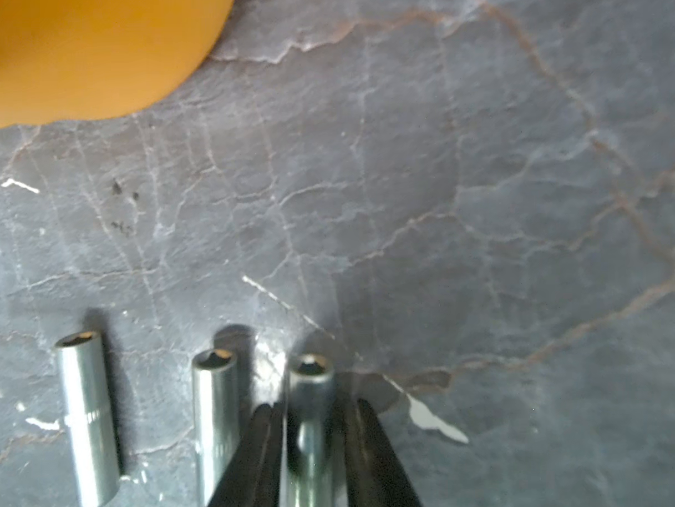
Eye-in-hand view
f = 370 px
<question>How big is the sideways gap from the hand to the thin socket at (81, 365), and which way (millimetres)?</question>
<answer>Roughly 67 mm to the left for the thin socket at (81, 365).</answer>
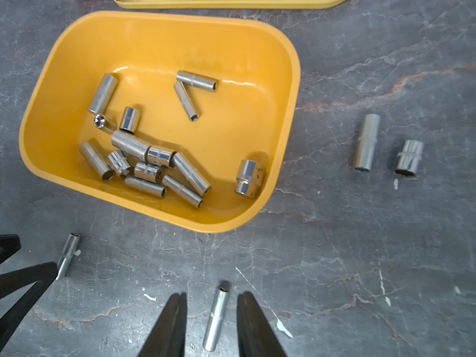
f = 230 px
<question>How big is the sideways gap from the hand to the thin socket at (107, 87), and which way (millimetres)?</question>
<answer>Roughly 127 mm to the left for the thin socket at (107, 87).</answer>
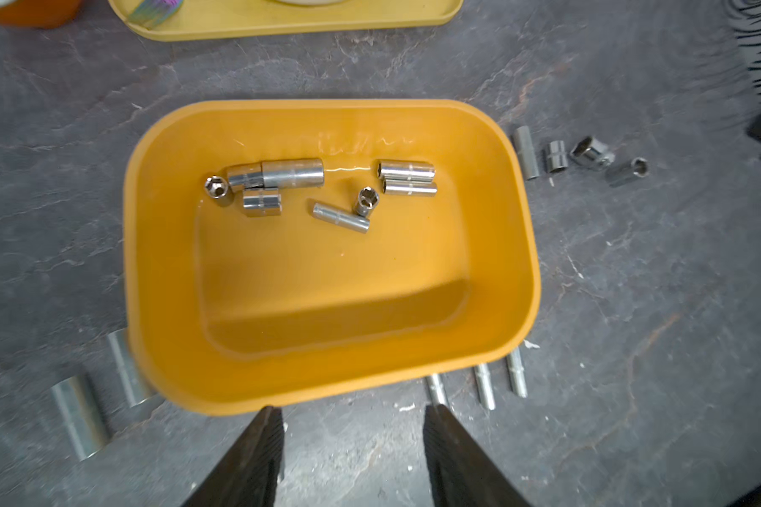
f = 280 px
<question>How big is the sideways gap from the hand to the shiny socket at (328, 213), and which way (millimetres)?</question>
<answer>Roughly 19 mm to the left for the shiny socket at (328, 213).</answer>
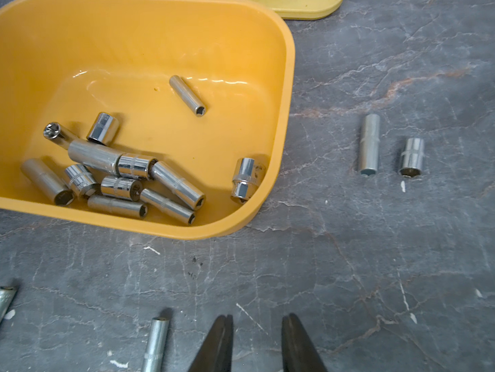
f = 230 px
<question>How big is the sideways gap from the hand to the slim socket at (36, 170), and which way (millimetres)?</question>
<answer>Roughly 186 mm to the left for the slim socket at (36, 170).</answer>
